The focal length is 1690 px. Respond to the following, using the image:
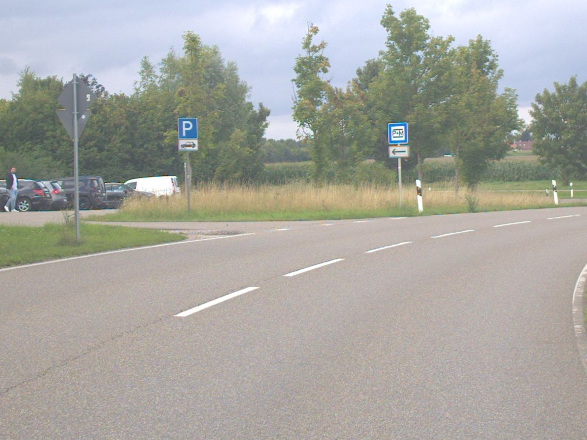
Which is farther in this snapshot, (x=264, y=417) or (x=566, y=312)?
(x=566, y=312)

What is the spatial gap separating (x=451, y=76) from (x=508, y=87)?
348 inches

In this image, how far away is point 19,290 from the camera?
19.2m

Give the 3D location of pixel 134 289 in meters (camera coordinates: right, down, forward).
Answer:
(-1.81, 0.79, 19.35)

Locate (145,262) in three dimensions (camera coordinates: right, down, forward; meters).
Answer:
(-2.11, 0.61, 24.24)

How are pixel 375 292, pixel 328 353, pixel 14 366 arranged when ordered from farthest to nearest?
pixel 375 292
pixel 328 353
pixel 14 366

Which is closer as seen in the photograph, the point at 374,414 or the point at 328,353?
the point at 374,414

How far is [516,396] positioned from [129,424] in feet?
9.23

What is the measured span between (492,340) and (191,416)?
16.9 feet

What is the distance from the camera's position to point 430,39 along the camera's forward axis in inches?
2501

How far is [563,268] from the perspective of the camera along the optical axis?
2485 cm

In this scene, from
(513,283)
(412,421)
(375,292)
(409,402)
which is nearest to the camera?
(412,421)

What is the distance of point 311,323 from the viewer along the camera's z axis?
16.0 meters

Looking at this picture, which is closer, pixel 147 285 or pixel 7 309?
pixel 7 309

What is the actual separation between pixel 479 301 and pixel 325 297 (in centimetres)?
171

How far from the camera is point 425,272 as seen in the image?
23.4m

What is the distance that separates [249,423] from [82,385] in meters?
1.94

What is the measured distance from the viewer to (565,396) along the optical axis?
11.2 meters

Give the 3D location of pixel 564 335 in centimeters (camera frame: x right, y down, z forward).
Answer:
(240, 102, 1507)

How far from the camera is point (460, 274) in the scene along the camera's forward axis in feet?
75.9

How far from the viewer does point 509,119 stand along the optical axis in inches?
3034

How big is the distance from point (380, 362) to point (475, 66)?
214 ft

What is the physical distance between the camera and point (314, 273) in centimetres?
2279
